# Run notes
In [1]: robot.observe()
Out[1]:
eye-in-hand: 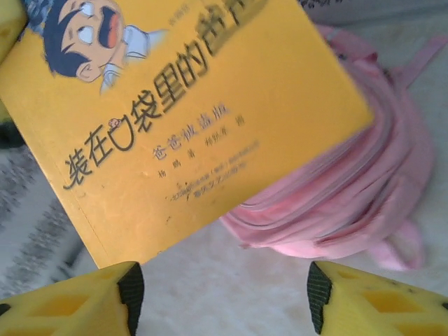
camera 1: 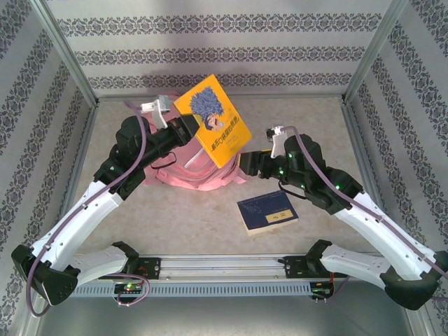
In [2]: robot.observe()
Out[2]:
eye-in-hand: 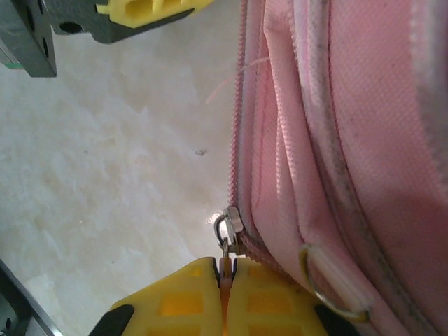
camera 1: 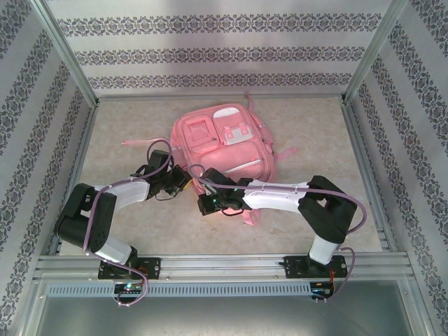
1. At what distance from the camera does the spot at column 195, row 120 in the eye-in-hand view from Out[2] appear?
About 0.145 m
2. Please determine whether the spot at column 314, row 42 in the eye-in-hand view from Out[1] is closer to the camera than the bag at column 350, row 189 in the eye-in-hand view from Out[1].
Yes
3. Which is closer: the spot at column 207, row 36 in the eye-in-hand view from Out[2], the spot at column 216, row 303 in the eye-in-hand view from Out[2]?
The spot at column 216, row 303 in the eye-in-hand view from Out[2]
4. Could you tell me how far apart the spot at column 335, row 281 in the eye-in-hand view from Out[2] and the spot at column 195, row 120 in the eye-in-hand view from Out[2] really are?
About 0.106 m
